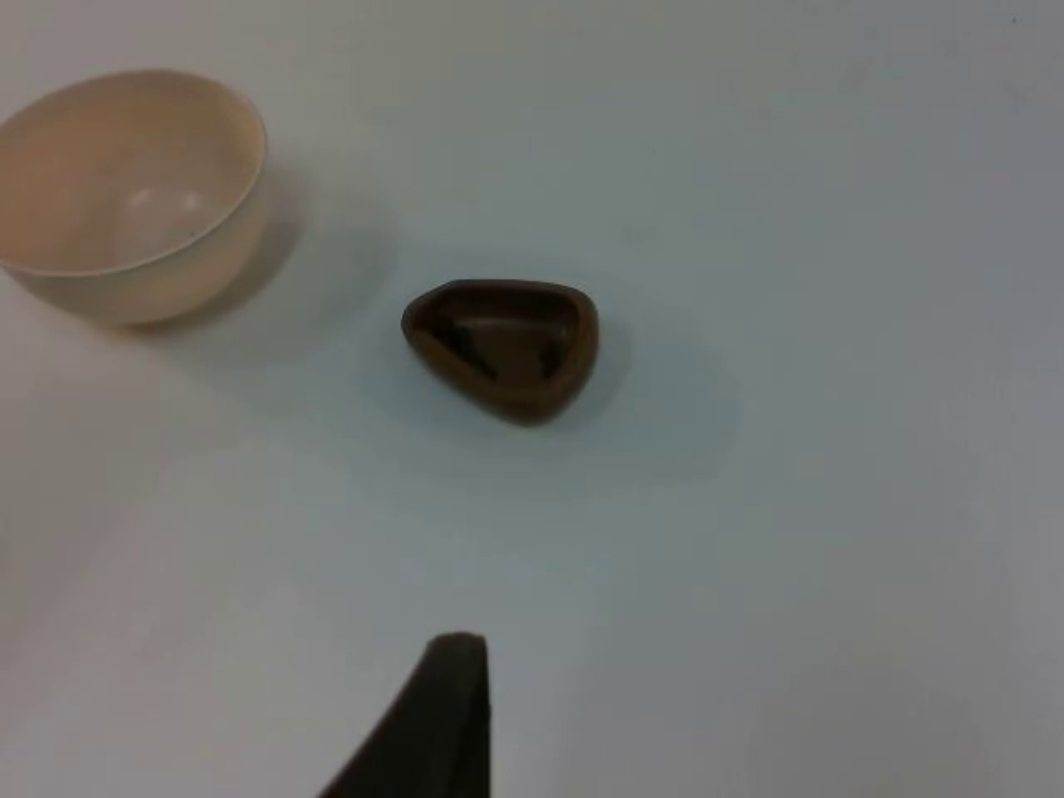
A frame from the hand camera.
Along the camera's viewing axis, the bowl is 549 millimetres out.
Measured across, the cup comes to 89 millimetres.
